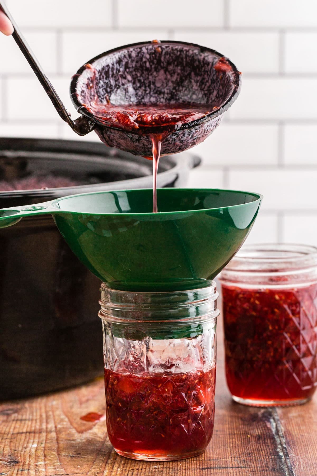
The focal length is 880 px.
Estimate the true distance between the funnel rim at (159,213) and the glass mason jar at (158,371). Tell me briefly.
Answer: 9.9 cm
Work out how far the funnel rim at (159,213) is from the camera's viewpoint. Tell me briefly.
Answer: About 47.0 cm.
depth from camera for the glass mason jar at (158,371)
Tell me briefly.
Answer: Roughly 51.0 cm from the viewpoint.
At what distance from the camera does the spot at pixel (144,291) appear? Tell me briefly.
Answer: Depth: 50.7 cm.
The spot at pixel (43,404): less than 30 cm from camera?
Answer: No.
